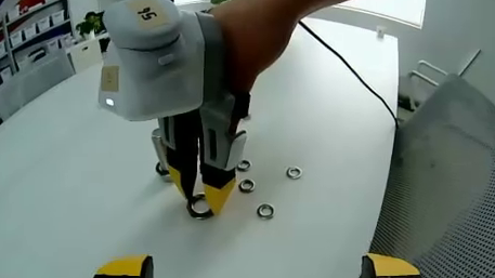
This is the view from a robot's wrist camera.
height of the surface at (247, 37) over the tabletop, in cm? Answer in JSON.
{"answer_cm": 16.7}
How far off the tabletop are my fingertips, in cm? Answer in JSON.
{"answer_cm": 7.7}
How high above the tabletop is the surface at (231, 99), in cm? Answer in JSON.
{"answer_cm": 12.8}
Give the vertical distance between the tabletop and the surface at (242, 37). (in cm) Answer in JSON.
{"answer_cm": 16.7}
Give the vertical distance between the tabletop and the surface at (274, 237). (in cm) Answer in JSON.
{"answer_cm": 0.0}
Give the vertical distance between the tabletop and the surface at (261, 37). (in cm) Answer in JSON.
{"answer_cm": 16.7}
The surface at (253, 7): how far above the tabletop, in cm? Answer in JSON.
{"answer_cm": 18.8}
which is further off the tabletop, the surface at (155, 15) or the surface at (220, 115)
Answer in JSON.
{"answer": "surface at (155, 15)"}
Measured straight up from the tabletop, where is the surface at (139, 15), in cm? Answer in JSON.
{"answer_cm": 19.4}
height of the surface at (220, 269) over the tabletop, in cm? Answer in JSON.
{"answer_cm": 0.0}
